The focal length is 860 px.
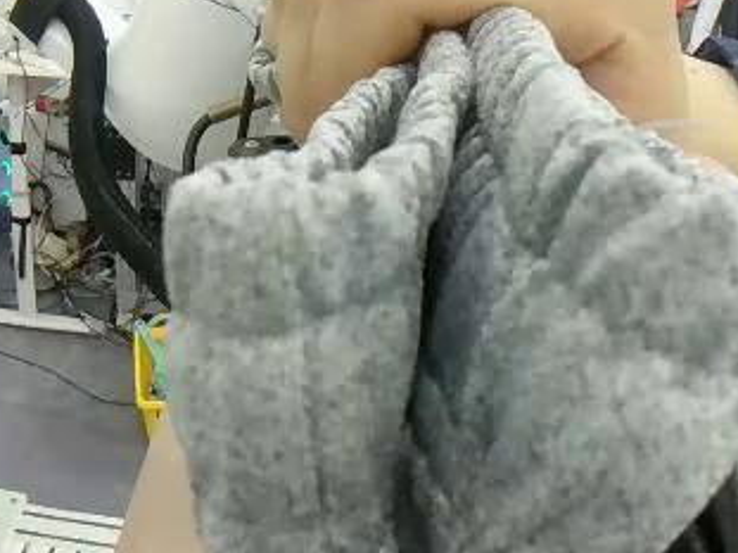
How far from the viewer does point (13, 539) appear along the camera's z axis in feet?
2.74

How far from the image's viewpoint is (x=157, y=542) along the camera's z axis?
0.69 metres

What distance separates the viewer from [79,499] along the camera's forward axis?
6.472 ft

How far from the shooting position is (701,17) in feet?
12.49

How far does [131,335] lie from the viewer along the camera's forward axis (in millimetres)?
2630

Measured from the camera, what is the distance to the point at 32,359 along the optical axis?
245.5cm

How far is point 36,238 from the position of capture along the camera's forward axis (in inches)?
103.60
